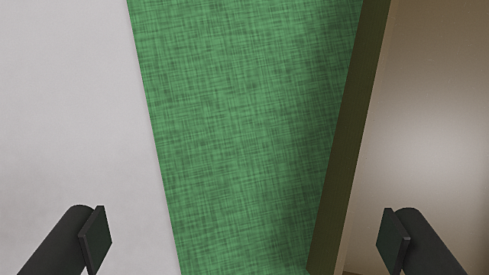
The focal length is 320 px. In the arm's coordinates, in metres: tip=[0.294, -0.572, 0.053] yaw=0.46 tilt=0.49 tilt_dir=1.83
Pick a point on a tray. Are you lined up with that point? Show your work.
Tray: pixel (409, 135)
Going straight down, the gripper lands at: (229, 191)
Gap right in the picture ≈ 0.117 m
Gap up in the picture ≈ 0.036 m
Picture right, in the arm's axes = (cos(yaw), sin(yaw)) = (cos(0.46), sin(0.46)) = (0.896, 0.444)
Picture up, in the arm's axes = (-sin(yaw), cos(yaw)) = (-0.444, 0.896)
Move = gap right · picture right + gap up · picture up = 0.117 · (0.896, 0.444) + 0.036 · (-0.444, 0.896) = (0.089, 0.084) m
Target = tip + move = (0.294, -0.572) + (0.089, 0.084) = (0.383, -0.488) m
Length of the move = √(0.089² + 0.084²) = 0.122 m
Lined up (within 0.02 m)? 0.122 ≥ 0.02, so no
